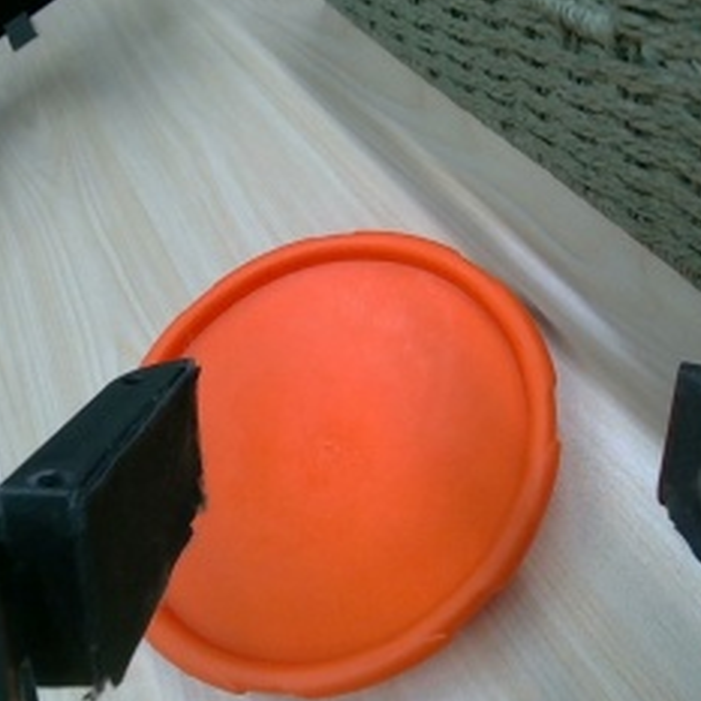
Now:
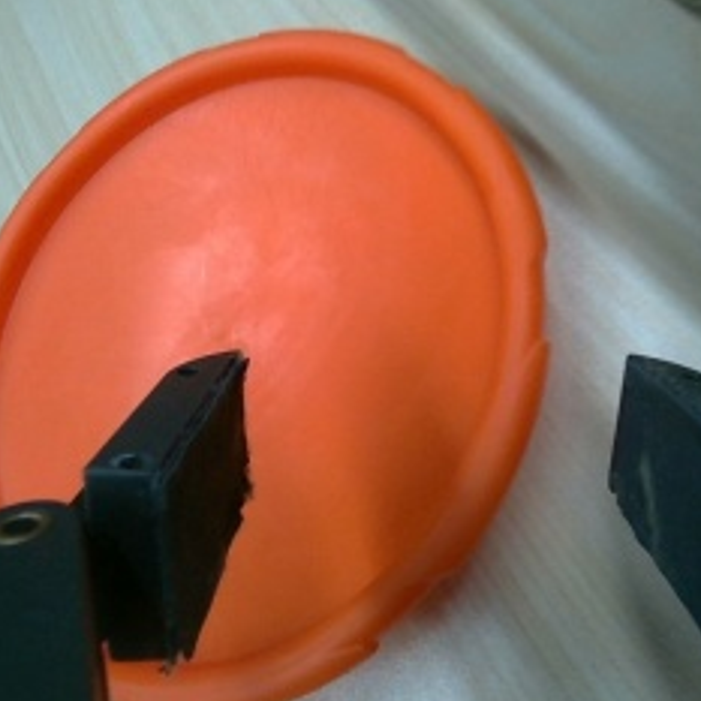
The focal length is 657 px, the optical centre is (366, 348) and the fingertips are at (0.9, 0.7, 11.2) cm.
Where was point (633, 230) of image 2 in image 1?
[609, 376]
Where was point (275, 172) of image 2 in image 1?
[359, 323]
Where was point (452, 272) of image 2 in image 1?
[492, 396]
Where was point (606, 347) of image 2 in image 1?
[597, 452]
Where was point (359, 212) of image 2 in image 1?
[422, 354]
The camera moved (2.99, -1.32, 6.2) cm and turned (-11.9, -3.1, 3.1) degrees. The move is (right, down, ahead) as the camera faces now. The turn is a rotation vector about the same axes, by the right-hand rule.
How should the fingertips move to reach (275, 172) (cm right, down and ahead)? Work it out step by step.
Same point in image 1: (359, 323)
Lens distortion: small
Without the rotation = (359, 323) rotated by (11.9, 3.1, -3.1) degrees = (390, 183)
Parallax in x = 390 - 275 = 115 px
Pixels from centre = 390 - 366 = 24 px
Depth = (focal length * move right - pixels from centre * move ahead) / parallax = (657 * 2.99 - 24 * 6.2) / 115 = (1964.43 - 148.8) / 115 = 1815.63 / 115 = 15.8 cm
Right of the camera = (x - centre x) * depth / focal length = (275 - 366) * 15.8 / 657 = -2.2 cm
Down from the camera = (y - centre y) * depth / focal length = (172 - 348) * 15.8 / 657 = -4.2 cm
Offset = (right, down, depth) - fingertips = (-2.2, -4.2, 15.8) - (0.9, 0.7, 11.2) = (-3.1, -4.9, 4.6) cm
Between the fingers? no
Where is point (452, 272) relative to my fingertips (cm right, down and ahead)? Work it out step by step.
Same point in image 1: (492, 396)
Lens distortion: small
Without the rotation = (492, 396) rotated by (11.9, 3.1, -3.1) degrees = (529, 251)
Parallax in x = 529 - 452 = 77 px
Pixels from centre = 529 - 366 = 163 px
Depth = (focal length * move right - pixels from centre * move ahead) / parallax = (657 * 2.99 - 163 * 6.2) / 77 = (1964.43 - 1010.6) / 77 = 953.83 / 77 = 12.4 cm
Right of the camera = (x - centre x) * depth / focal length = (452 - 366) * 12.4 / 657 = 1.6 cm
Down from the camera = (y - centre y) * depth / focal length = (272 - 348) * 12.4 / 657 = -1.4 cm
Offset = (right, down, depth) - fingertips = (1.6, -1.4, 12.4) - (0.9, 0.7, 11.2) = (0.7, -2.1, 1.2) cm
Between the fingers? no
